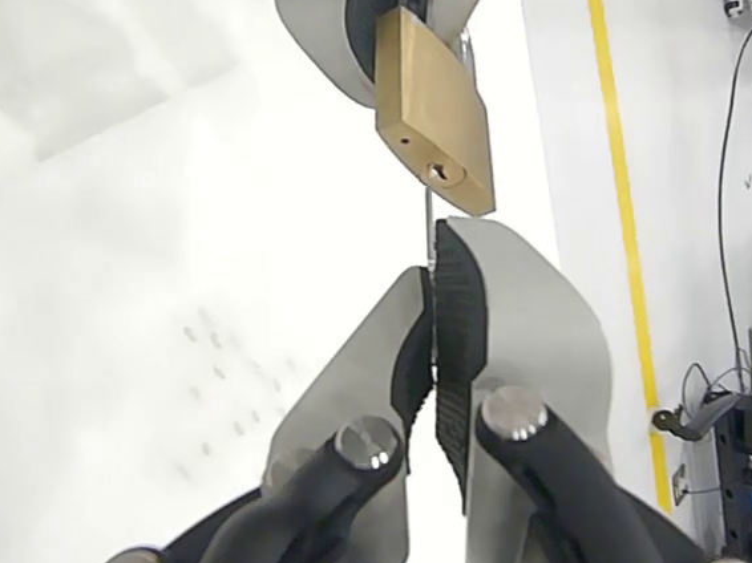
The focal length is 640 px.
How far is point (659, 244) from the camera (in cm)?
222.4
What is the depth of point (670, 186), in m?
2.292
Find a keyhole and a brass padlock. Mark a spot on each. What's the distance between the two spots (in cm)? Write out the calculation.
Keyhole: pixel (437, 173), depth ≈ 15.2 cm
Brass padlock: pixel (432, 102), depth ≈ 14.4 cm
Difference across the image ≈ 1.5 cm
Depth difference = 15.2 − 14.4 = 0.8 cm
Distance = √(difference across the image² + depth difference²) = √(1.5² + 0.8²) = 1.7 cm
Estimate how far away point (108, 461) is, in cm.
26.0
